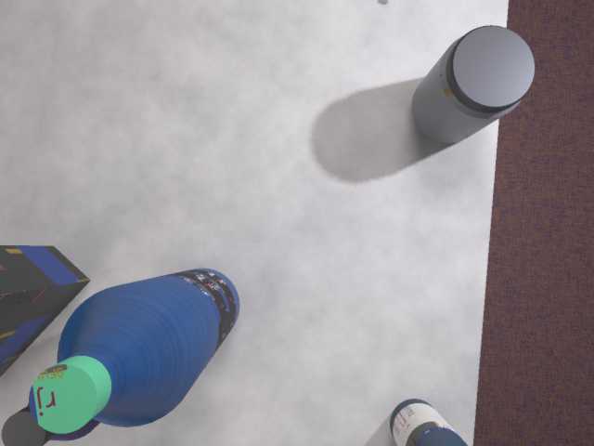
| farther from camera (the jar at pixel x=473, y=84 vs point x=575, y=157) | Point x=575, y=157. |
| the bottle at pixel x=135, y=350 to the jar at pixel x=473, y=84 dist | 14.2 inches. |
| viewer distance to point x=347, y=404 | 19.6 inches. |
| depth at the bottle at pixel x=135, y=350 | 9.0 inches. |
